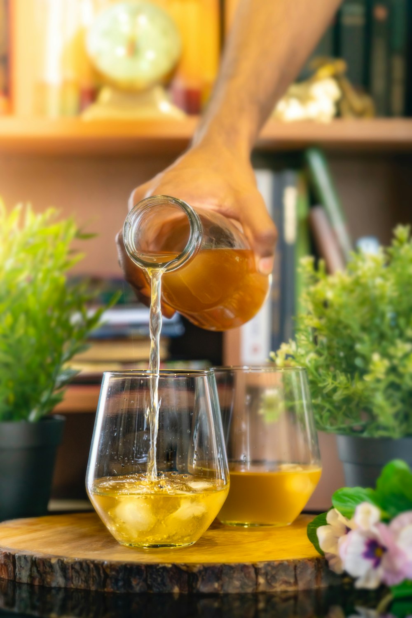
How far does the glass bottle seen at (197, 261) lie from the point of view of this shot?

76.2 centimetres

What is the distance between the camera and the spot at (354, 113)?

127.8 centimetres

Determine the distance from the glass bottle seen at (197, 261) to the book seen at (262, 319).

50.6 centimetres

distance camera the book seen at (262, 319)

126.2 centimetres

For this photo, is the stemless drinking glass seen at (172, 457) or the gold decorative object closer to the camera?

the stemless drinking glass

How far is the stemless drinking glass seen at (172, 457) from the gold decorative object seen at (324, 96)?

66.3 centimetres

How far from the spot at (248, 43) is the spot at (282, 462)?

35.5 centimetres

Determine whether the spot at (248, 43) or the spot at (282, 462) is closer to the camera.

the spot at (282, 462)

